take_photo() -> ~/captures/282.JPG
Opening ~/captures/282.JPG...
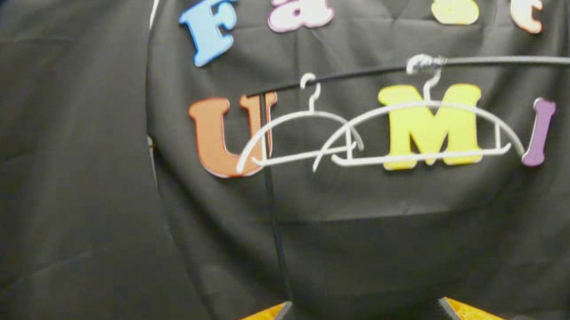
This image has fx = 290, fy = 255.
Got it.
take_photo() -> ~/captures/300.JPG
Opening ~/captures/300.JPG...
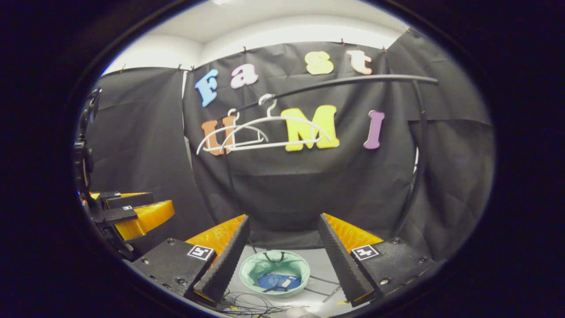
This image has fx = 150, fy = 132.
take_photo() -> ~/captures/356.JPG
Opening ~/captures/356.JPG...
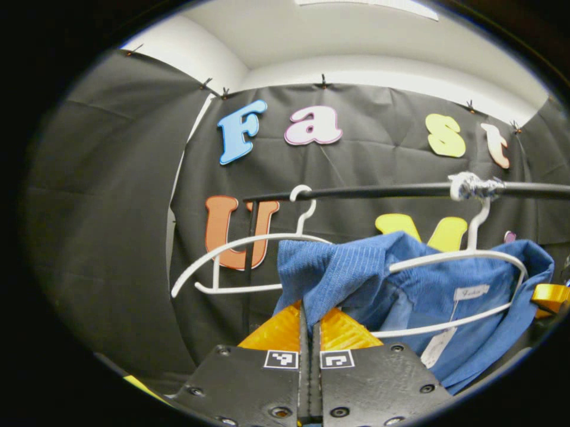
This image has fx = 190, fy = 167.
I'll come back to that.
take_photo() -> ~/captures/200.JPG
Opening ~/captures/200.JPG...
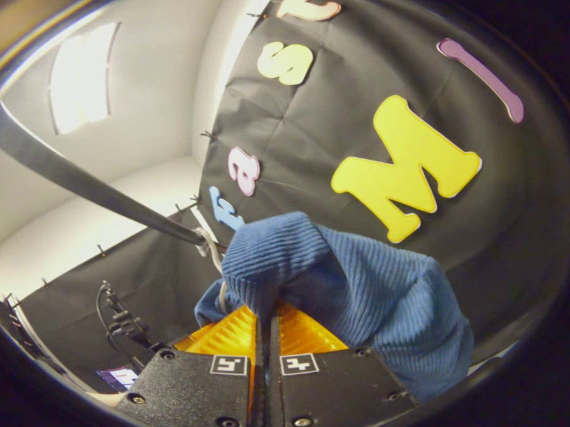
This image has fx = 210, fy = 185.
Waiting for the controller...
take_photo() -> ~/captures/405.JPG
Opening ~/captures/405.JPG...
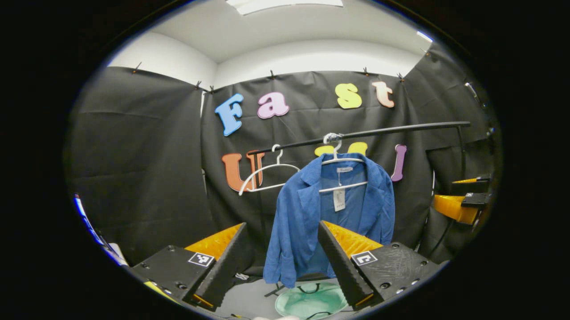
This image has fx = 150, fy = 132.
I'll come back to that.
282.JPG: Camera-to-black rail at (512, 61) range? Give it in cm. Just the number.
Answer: 28.5
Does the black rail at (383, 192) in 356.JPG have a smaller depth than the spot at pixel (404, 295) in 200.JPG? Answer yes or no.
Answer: No
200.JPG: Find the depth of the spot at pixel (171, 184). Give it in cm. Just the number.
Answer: 182.1
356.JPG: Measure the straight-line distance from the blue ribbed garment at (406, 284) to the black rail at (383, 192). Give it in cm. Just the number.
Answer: 12.0
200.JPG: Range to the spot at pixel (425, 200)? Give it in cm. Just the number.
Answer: 41.5
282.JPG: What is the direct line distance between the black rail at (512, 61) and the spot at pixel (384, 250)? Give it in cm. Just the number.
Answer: 79.0
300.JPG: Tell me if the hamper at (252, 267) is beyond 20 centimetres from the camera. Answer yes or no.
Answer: Yes
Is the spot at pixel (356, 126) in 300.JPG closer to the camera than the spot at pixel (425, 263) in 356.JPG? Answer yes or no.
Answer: No
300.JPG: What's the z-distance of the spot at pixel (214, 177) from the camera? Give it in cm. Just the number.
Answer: 95.1
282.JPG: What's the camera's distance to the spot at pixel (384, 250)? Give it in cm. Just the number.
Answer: 87.5
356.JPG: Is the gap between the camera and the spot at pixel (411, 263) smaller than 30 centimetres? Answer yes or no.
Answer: Yes
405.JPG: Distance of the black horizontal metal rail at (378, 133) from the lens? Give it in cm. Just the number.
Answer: 31.0
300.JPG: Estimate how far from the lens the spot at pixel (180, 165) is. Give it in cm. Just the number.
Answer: 88.1
